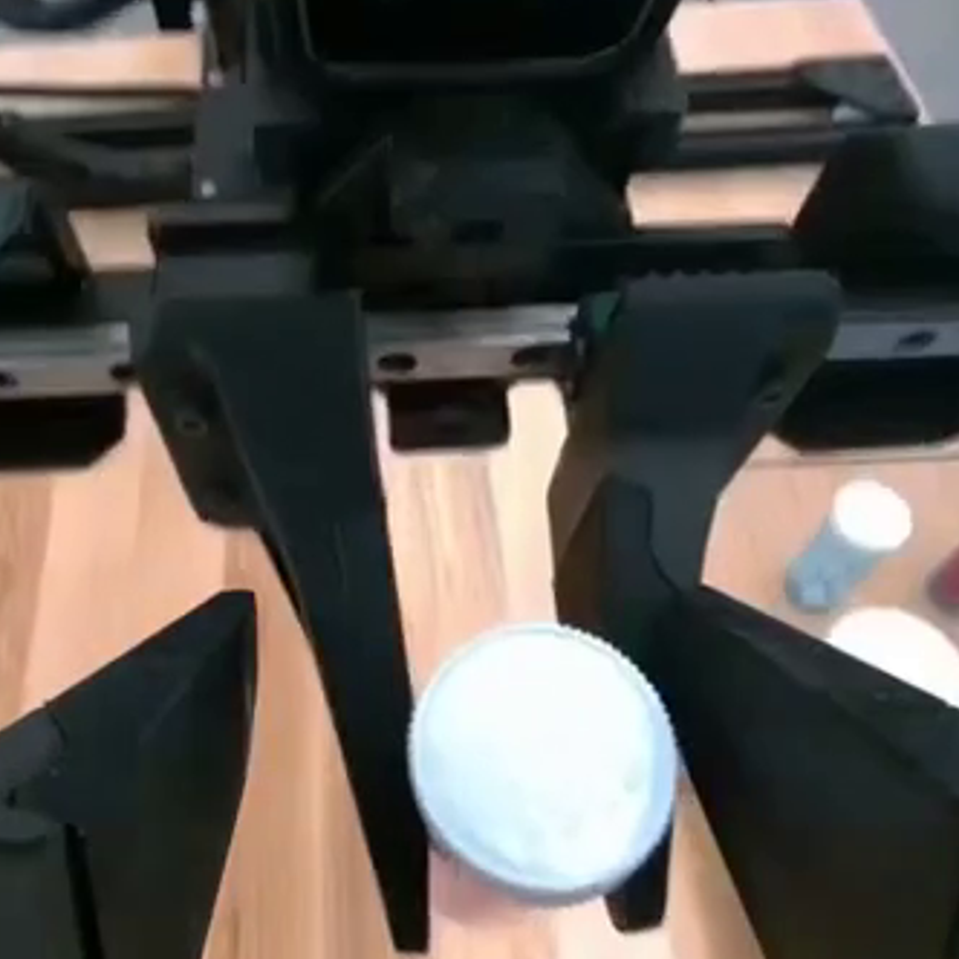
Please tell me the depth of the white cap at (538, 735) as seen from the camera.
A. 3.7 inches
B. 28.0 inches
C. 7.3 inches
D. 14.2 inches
A.
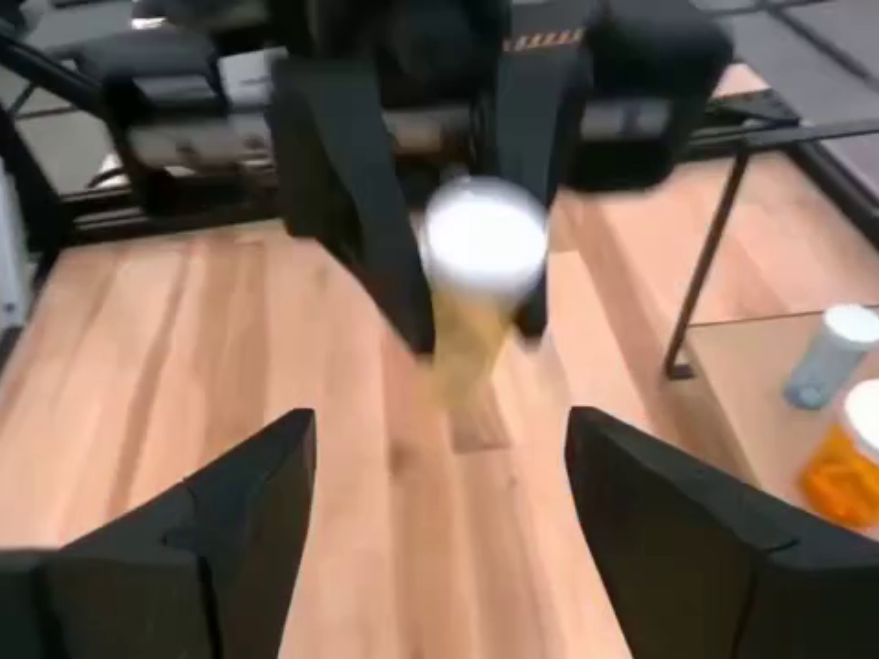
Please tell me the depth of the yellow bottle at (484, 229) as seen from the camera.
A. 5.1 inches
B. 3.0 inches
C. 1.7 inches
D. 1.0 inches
A.
